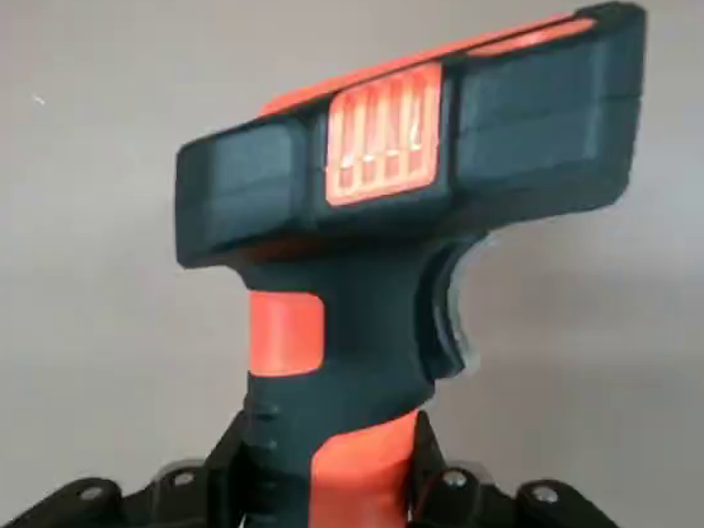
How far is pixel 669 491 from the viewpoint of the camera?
30.1 centimetres

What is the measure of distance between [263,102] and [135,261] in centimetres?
13.0

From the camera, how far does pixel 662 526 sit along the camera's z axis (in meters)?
0.303

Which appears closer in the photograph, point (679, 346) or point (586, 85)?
point (586, 85)

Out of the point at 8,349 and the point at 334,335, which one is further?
the point at 8,349

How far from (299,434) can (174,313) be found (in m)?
0.215

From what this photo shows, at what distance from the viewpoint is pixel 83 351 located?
1.062 feet

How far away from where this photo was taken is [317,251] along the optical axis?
120 millimetres

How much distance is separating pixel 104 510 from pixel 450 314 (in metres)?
0.091

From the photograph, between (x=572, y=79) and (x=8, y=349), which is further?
(x=8, y=349)

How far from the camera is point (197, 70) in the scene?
0.308m

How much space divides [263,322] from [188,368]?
0.216 metres

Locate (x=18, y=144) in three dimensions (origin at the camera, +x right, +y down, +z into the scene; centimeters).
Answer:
(-21.3, -7.6, 31.7)

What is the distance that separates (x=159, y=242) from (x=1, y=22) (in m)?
0.166

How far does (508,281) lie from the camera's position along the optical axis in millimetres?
303

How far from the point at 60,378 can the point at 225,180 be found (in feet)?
0.936

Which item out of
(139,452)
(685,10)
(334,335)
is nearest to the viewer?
(334,335)

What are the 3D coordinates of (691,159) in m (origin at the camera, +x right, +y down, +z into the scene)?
(0.201, -0.062, 0.287)

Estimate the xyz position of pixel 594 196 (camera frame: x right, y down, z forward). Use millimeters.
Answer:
(47, -13, 96)

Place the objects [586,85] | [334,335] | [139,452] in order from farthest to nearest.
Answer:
1. [139,452]
2. [334,335]
3. [586,85]

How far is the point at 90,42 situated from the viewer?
0.309 m

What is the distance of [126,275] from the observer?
32.0 cm

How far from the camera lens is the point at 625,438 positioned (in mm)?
301
